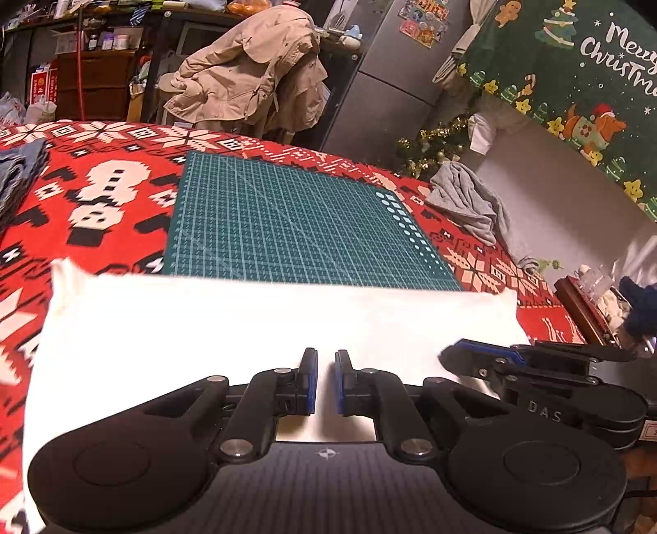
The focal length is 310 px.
Query: The green cutting mat located at <288, 222> is further than the point located at <267, 321> by how much?
Result: 10.8 cm
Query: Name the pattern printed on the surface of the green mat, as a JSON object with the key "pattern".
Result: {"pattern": "grid"}
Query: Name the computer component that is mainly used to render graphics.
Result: The GPU
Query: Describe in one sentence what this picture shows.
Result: A black two-jawed gripper is in front of a table with a festive red covering, a white cloth and a green cutting mat, in a cluttered room with Christmas decorations.
Query: Need the farther of the spot at pixel <384, 486> and the red patterned cloth located at <103, 197> from the camera.
Result: the red patterned cloth located at <103, 197>
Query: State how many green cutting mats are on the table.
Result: There is one green cutting mat on the table.
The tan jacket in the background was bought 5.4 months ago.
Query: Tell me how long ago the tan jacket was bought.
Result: 5.4 months ago
